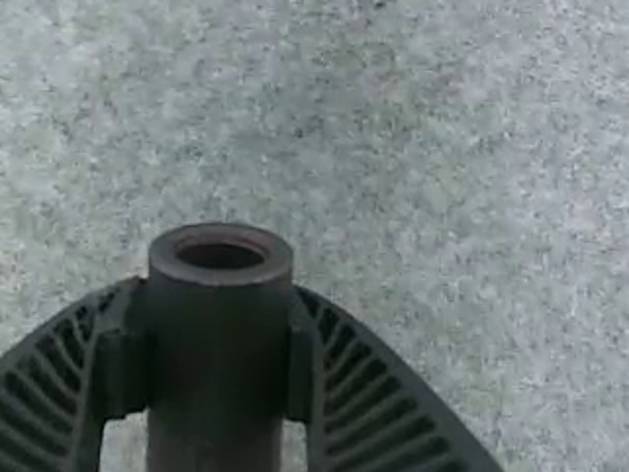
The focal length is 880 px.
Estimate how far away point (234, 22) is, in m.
0.31
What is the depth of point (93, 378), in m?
0.11
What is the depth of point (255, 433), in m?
0.13
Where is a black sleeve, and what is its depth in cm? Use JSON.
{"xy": [218, 349], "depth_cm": 12.5}
